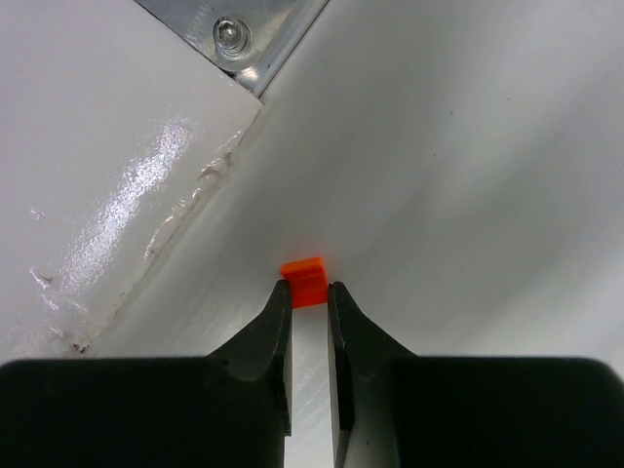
Q: Can you tell how far the metal plate at 268,39 is from the camera in millimetres? A rough figure will do.
A: About 126 mm
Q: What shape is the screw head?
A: Round
Q: How far is it from the white table at 468,146 over to the orange brick at 305,279 in millimetres? A rough figure will do.
A: About 75 mm
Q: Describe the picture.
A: A dark two-fingered gripper is at a small orange block on a white surface, with a glossy white panel and a metal bracket at the upper left.
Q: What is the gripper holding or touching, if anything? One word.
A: Block
